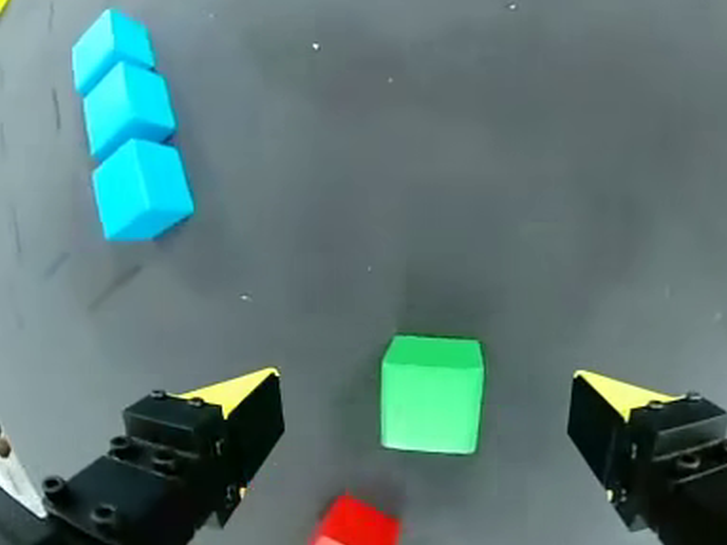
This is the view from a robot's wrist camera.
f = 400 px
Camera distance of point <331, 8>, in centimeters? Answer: about 13 centimeters
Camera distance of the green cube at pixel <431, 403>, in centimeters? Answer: about 11 centimeters
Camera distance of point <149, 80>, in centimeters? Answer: about 14 centimeters
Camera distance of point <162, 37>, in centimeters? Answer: about 15 centimeters
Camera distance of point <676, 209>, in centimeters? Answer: about 11 centimeters
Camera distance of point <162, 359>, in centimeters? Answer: about 17 centimeters
